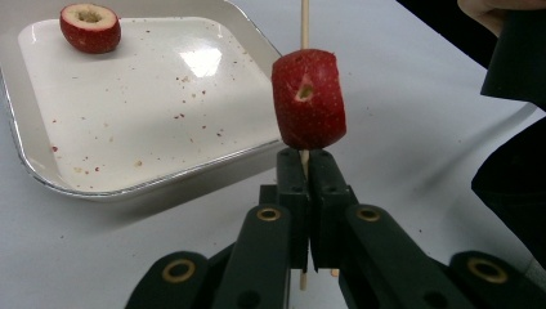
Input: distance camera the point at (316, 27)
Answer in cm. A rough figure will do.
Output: Close to 29cm.
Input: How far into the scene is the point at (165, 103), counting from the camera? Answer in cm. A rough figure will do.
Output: Its depth is about 16cm.
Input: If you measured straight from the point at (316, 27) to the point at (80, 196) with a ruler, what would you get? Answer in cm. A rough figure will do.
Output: It comes to 26cm.
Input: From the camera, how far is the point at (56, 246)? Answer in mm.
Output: Depth: 105mm.
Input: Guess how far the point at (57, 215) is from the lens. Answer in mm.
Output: Its depth is about 111mm.
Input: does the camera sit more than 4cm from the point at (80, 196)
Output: yes
